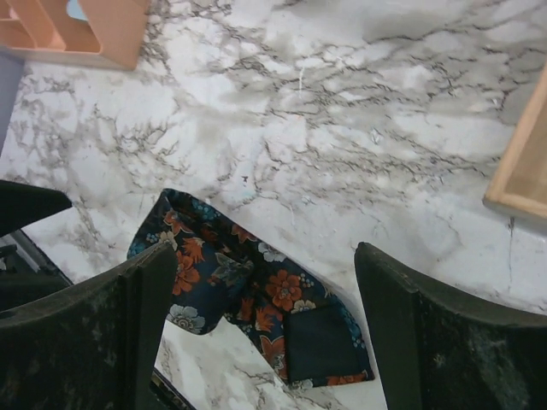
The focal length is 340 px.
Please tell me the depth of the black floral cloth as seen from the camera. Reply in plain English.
Measured from the camera, the black floral cloth is 9.7 inches away.

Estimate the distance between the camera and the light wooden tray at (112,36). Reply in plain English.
From where the picture was taken, the light wooden tray at (112,36) is about 14.0 inches away.

